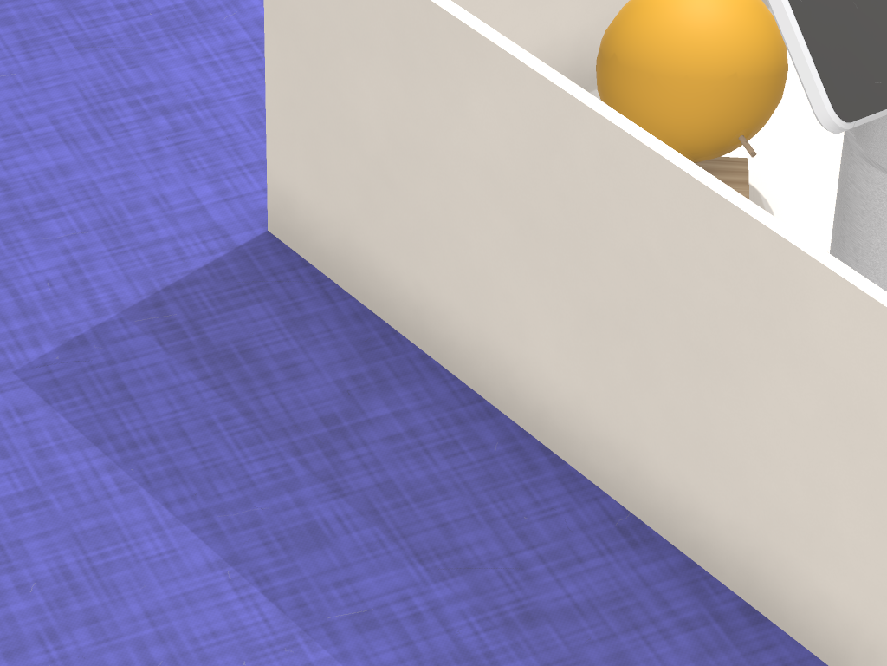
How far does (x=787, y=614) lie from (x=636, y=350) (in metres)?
0.112

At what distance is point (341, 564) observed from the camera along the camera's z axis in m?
1.206

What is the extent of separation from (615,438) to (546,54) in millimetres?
262

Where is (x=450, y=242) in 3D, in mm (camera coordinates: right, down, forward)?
(3, -36, 1258)

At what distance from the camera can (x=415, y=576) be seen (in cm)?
120.2

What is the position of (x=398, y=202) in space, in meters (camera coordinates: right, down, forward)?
(-0.018, -0.052, 1.276)

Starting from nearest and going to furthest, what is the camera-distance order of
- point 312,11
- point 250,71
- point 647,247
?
point 647,247 < point 312,11 < point 250,71

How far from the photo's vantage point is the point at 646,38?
1.322 m

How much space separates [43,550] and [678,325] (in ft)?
0.843

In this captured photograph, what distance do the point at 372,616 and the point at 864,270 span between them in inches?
9.73

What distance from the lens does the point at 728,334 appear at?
1.137m

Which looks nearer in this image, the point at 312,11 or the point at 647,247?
the point at 647,247

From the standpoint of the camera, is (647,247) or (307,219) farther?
(307,219)

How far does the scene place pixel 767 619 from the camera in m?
1.188

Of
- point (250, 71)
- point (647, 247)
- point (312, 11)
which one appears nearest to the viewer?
point (647, 247)

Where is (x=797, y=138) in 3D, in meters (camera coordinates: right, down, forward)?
(0.158, -0.087, 1.426)

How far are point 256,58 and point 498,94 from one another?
0.996ft

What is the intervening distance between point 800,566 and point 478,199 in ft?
0.633

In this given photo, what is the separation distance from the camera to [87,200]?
1.383 metres

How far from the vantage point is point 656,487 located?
3.977 ft

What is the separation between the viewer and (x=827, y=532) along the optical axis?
3.731 ft

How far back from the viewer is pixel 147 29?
1489 millimetres
